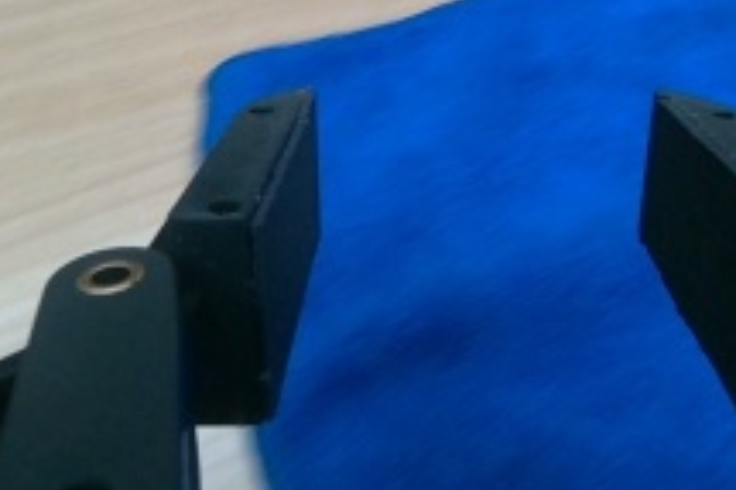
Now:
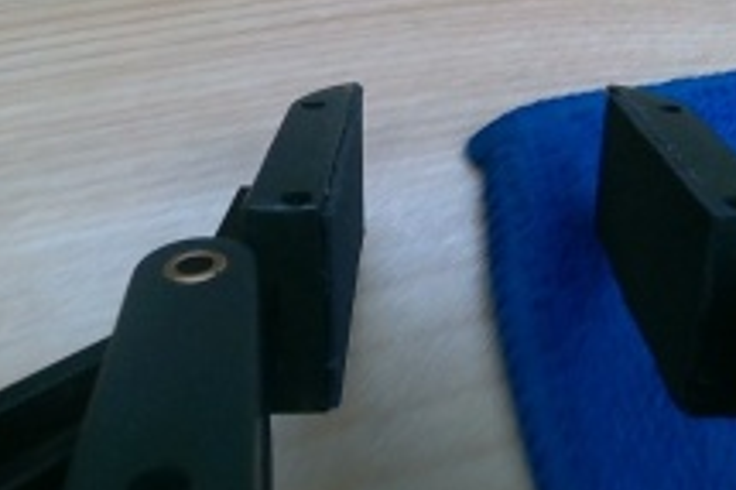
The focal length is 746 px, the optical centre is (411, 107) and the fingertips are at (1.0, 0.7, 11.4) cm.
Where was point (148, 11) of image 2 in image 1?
[17, 46]
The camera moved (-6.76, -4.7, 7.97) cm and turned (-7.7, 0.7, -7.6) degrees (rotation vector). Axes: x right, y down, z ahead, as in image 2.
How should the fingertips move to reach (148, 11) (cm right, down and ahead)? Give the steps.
In image 1: (17, 46)
Lens distortion: small
With the camera's turn undone = (17, 46) rotated by (7.7, -0.7, 7.6) degrees = (14, -112)
Disparity in x = 14 - 148 = -134 px
Pixels from centre = 14 - 411 = -397 px
Depth = (focal length * move right - pixels from centre * move ahead) / disparity = (746 * (-6.76) - (-397) * 7.97) / (-134) = (-5042.96 - (-3164.09)) / (-134) = -1878.87 / (-134) = 14.0 cm
Right of the camera = (x - centre x) * depth / focal length = (148 - 411) * 14.0 / 746 = -4.9 cm
Down from the camera = (y - centre y) * depth / focal length = (11 - 107) * 14.0 / 746 = -1.8 cm
From the fingertips = (right, down, depth) - fingertips = (-4.9, -1.8, 14.0) - (1.0, 0.7, 11.4) = (-5.9, -2.5, 2.6) cm
Between the fingers? no
